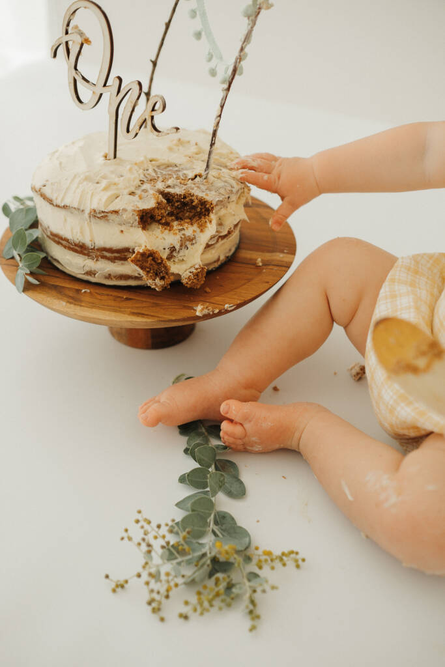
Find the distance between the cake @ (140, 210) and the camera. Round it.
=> Roughly 93cm from the viewpoint.
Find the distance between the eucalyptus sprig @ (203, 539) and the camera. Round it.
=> Roughly 87cm from the viewpoint.
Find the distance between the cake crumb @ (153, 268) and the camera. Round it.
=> Roughly 95cm from the viewpoint.
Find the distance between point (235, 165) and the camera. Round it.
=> Roughly 101cm from the viewpoint.
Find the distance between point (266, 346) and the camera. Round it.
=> Roughly 98cm from the viewpoint.
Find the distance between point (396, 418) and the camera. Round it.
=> Roughly 88cm from the viewpoint.
